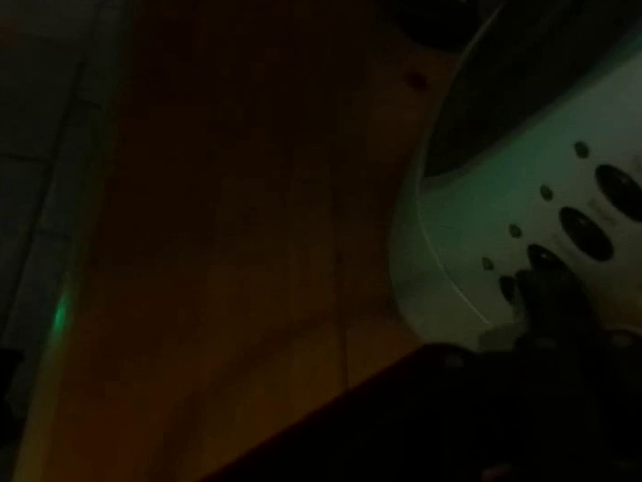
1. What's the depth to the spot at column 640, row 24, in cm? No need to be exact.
14 cm
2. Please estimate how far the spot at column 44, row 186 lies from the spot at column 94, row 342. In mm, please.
1018 mm
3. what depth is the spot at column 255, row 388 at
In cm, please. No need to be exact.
21 cm
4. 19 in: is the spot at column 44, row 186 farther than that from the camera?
Yes
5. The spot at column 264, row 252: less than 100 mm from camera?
No
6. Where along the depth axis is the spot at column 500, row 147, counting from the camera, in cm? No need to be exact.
17 cm
